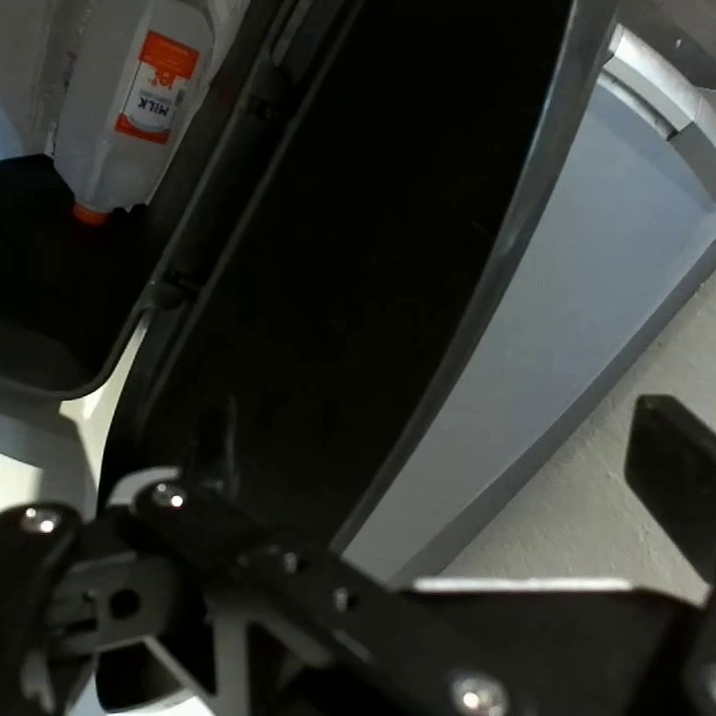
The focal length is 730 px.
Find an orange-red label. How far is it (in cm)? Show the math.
Position in the image: (167, 58)
Edge pixels: (140, 138), (174, 41)
Size in pixels = √((174 - 140)² + (138 - 41)²) = 103 px
Real size ≈ 10.0 cm
Distance = focal length · real size / size in pixels = 730 · 10.0 / 103 = 70.9 cm
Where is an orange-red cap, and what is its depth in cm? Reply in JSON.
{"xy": [92, 217], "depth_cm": 80.4}
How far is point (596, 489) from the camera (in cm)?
52.5
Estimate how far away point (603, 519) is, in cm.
51.0
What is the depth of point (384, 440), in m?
0.237
